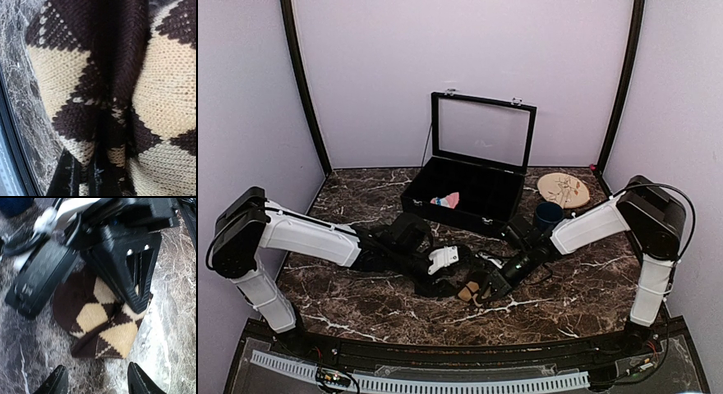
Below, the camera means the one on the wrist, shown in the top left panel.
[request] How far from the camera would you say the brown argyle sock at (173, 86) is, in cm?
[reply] The distance between the lens and the brown argyle sock at (173, 86) is 5.7 centimeters.
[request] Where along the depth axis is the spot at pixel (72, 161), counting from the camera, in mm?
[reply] Relative to the camera, the spot at pixel (72, 161) sits at a depth of 66 millimeters.
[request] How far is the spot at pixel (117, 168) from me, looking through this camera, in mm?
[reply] The distance between the lens and the spot at pixel (117, 168) is 82 millimeters.
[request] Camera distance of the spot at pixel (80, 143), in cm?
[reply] The z-distance from the camera to the spot at pixel (80, 143) is 7.1 centimeters.
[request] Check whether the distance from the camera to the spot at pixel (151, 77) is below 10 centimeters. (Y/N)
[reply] Y
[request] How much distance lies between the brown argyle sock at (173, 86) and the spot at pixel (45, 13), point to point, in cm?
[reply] A straight line from the brown argyle sock at (173, 86) to the spot at pixel (45, 13) would be 4.4 centimeters long.
